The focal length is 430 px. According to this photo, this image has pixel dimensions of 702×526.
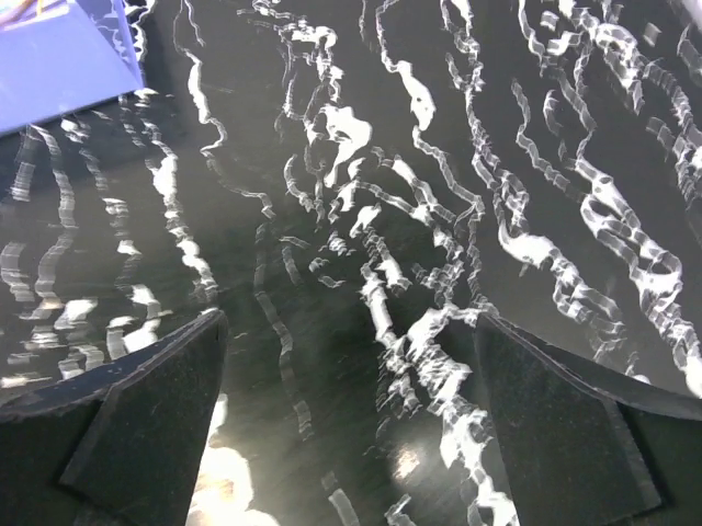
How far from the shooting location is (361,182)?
0.278 metres

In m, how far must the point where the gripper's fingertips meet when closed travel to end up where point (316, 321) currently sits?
0.111

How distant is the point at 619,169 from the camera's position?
0.274 meters

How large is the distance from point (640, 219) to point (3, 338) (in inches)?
15.79

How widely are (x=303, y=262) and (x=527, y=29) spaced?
230mm

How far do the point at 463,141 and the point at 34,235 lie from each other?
0.942 feet

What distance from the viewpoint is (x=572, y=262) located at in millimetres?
261

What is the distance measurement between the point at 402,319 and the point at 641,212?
16.6cm

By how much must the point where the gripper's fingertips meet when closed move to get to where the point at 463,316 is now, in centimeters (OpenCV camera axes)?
(6.6, 0.9, 10.6)

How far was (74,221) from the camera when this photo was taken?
10.96 inches

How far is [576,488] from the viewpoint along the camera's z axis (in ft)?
0.268

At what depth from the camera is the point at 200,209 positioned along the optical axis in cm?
27.7

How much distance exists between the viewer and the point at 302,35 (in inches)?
12.08

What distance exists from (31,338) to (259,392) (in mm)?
147

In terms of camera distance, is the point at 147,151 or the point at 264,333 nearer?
the point at 264,333

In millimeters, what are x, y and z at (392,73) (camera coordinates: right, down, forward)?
(26, -134, 297)

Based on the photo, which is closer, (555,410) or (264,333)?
(555,410)

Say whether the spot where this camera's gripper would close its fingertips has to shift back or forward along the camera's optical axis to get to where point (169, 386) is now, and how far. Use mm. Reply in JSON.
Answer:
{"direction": "back", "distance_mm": 48}

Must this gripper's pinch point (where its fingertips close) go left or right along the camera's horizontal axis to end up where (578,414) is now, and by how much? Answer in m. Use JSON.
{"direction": "right", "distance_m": 0.044}

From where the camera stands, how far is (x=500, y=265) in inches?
10.30

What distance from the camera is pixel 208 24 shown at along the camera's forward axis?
0.312 metres

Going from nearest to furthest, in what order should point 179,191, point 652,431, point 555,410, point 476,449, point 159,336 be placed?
point 652,431 < point 555,410 < point 476,449 < point 159,336 < point 179,191

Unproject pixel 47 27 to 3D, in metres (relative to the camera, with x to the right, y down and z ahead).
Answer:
(-0.171, -0.133, 0.236)

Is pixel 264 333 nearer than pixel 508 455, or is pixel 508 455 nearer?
pixel 508 455

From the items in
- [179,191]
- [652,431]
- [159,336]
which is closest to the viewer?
[652,431]

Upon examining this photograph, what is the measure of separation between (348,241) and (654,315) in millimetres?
187

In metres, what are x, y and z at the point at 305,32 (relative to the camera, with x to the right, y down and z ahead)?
(-0.036, -0.170, 0.307)
